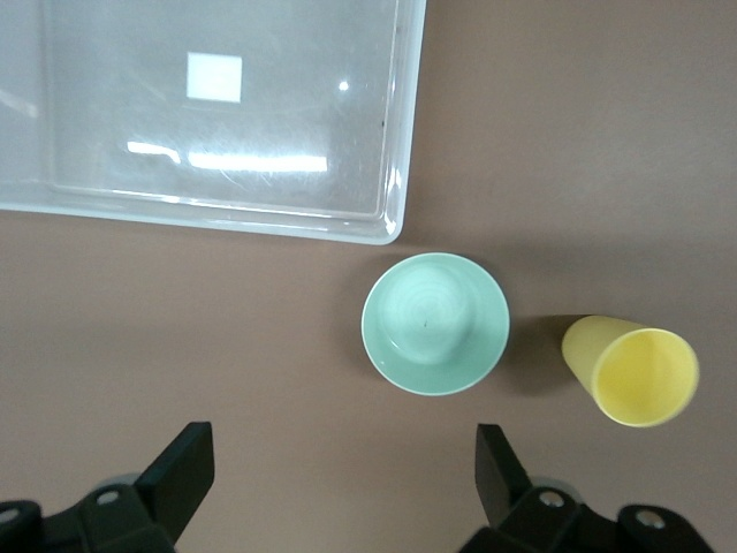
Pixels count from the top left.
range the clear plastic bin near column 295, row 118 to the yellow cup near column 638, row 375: 360 millimetres
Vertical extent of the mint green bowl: 38 millimetres
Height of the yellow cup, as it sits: 82 millimetres
